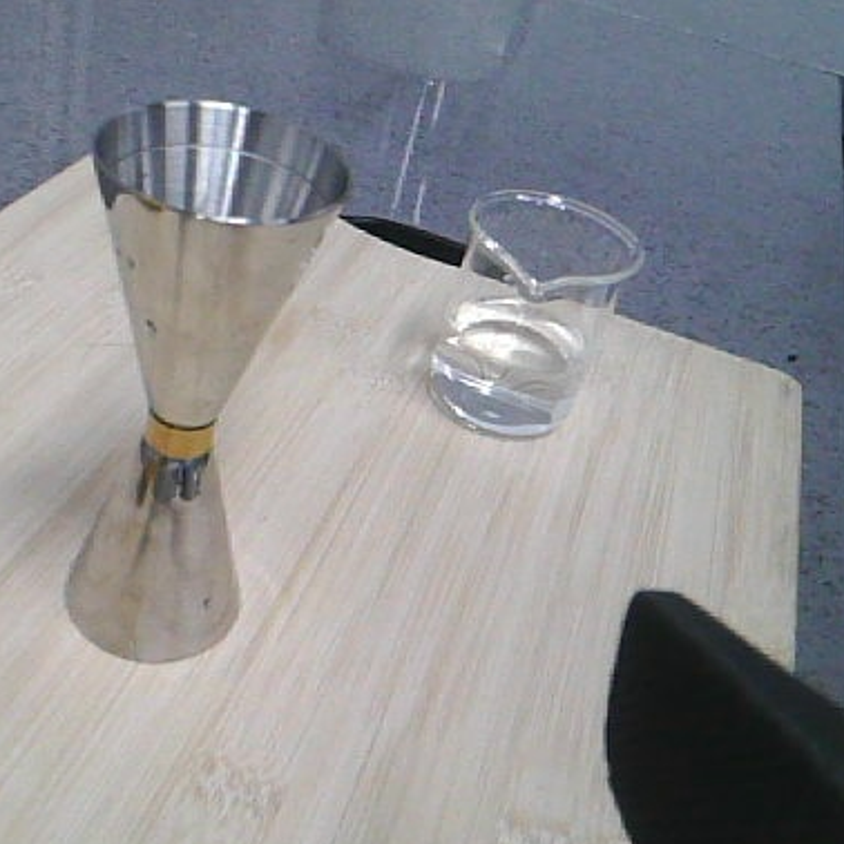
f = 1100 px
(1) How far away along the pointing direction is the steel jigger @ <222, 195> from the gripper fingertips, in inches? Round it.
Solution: 5 in along the approach axis.
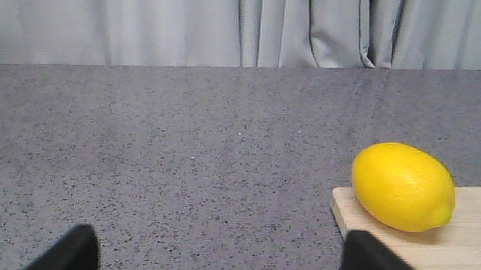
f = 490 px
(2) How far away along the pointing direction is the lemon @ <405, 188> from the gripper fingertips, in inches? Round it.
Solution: 9 in along the approach axis.
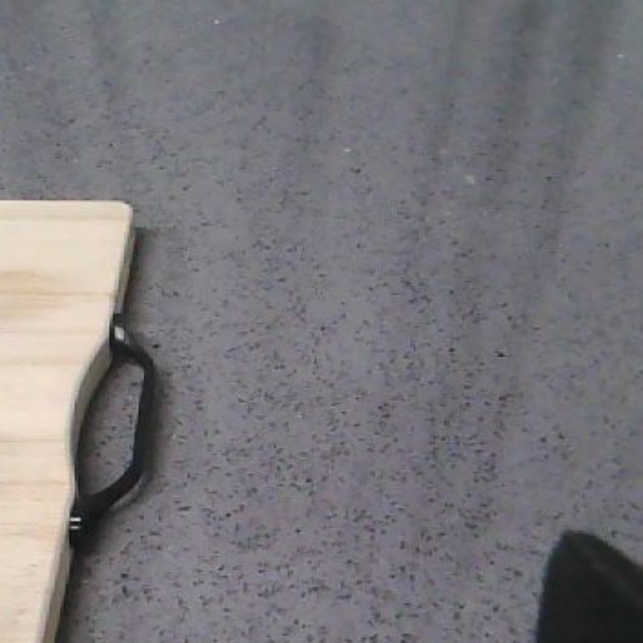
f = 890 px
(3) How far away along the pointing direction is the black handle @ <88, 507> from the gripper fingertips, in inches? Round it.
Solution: 7 in along the approach axis.
